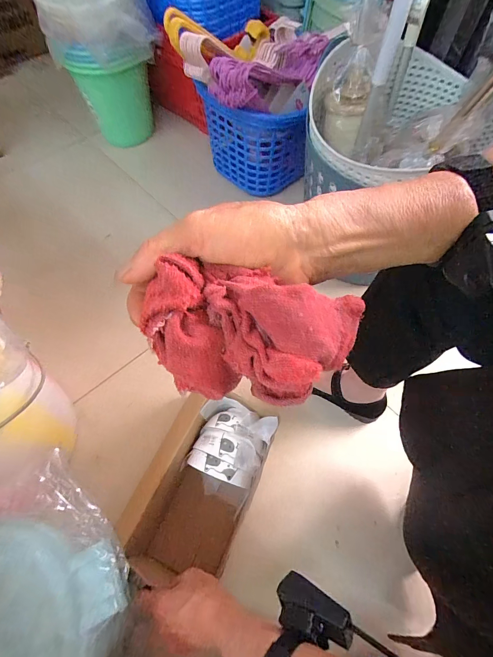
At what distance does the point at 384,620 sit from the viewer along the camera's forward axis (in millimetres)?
501

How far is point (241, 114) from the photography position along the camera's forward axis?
2.412ft

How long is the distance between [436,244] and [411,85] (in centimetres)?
73.2

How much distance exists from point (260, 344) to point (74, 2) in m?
1.03

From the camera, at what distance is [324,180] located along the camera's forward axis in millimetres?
609

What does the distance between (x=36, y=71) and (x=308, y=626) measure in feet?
5.96

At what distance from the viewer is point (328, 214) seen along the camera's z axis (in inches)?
7.35

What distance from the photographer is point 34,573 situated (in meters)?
0.32

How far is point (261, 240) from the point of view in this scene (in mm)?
176

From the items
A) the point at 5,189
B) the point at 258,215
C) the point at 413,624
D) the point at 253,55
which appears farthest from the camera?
the point at 5,189

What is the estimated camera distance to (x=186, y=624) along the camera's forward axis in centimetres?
33.7

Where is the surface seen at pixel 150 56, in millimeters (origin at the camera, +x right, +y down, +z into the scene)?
(-259, -735, 861)

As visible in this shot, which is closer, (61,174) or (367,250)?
(367,250)

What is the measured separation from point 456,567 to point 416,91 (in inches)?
35.00

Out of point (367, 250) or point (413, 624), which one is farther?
point (413, 624)

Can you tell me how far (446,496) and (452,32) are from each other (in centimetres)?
85.0

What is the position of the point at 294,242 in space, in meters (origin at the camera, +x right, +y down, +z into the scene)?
(0.027, -0.049, 0.182)

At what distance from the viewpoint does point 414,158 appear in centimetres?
52.6

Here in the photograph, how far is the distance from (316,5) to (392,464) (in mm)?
1140

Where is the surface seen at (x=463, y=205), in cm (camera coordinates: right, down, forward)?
(13.3, -7.5, 19.6)

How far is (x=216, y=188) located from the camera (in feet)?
4.28

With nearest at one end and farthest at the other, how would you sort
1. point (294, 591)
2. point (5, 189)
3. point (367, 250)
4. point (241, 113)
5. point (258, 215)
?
point (258, 215), point (367, 250), point (294, 591), point (241, 113), point (5, 189)

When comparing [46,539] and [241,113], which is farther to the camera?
[241,113]
